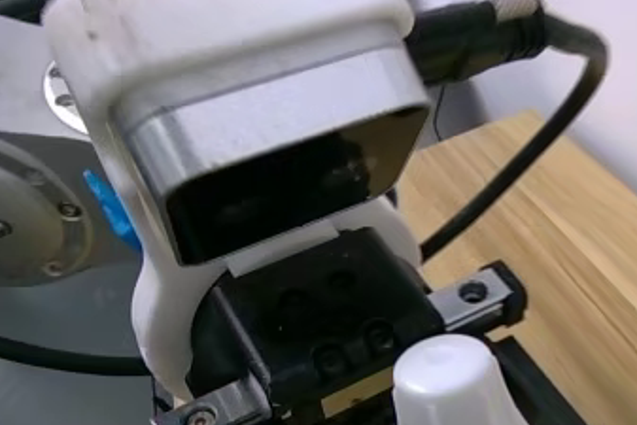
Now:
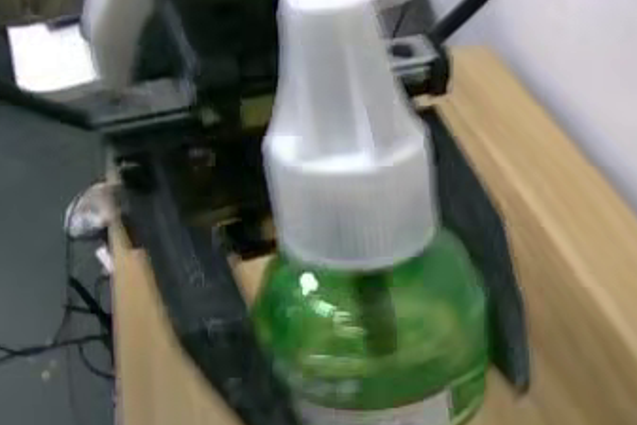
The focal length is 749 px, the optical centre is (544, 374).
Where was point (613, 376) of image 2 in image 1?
out of view
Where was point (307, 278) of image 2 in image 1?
moved
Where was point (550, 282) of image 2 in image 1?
out of view
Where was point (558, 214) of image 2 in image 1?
out of view
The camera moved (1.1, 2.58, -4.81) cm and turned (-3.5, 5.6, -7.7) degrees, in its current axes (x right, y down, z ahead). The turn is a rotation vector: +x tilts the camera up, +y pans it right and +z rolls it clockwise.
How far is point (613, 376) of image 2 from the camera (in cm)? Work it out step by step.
In image 1: out of view, so can't triangulate
Depth by eye ≈ 36.3 cm
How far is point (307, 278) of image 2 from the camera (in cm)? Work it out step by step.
In image 1: it moved, so can't triangulate
Depth by eye ≈ 13.2 cm
